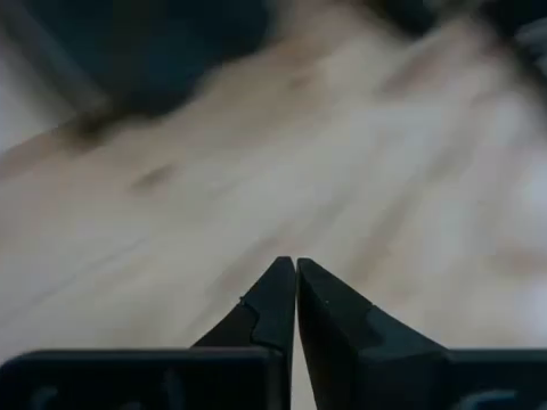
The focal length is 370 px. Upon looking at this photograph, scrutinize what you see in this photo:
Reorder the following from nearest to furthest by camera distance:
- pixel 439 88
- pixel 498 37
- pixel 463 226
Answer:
pixel 463 226 < pixel 439 88 < pixel 498 37

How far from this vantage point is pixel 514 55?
0.478 metres

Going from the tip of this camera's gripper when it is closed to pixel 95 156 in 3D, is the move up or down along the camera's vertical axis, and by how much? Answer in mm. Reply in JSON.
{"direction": "up", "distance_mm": 44}

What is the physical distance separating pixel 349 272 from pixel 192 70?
148 millimetres

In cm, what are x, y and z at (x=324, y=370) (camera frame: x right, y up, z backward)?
(1.0, -3.4, -7.5)

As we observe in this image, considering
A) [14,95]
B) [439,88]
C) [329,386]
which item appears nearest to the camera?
[329,386]

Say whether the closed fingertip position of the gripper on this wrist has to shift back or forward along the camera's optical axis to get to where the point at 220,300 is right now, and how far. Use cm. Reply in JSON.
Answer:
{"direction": "forward", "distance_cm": 7.5}

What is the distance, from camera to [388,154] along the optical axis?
28.9 centimetres

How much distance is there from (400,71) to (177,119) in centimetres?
22.8

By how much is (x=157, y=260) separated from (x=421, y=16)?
1.189 ft

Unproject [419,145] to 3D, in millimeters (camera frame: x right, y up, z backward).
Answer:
(123, 50, -314)

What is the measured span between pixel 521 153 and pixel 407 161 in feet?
0.617

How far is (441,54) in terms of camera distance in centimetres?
39.0

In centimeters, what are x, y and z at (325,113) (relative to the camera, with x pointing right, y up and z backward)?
(3.7, 6.7, -27.0)

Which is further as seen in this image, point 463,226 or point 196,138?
point 463,226

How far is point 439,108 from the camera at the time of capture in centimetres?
34.9

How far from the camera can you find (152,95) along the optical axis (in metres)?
0.175

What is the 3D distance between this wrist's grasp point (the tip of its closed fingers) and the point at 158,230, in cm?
9.6

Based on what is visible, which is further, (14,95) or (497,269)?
(497,269)

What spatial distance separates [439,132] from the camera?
335 millimetres

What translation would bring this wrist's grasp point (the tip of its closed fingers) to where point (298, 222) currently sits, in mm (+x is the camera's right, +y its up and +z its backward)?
(8, 9, -115)

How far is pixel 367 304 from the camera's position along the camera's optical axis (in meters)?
0.075

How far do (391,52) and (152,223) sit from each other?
27.8cm

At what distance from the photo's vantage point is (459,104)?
372mm

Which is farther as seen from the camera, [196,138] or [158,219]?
[196,138]

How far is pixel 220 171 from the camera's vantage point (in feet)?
0.690
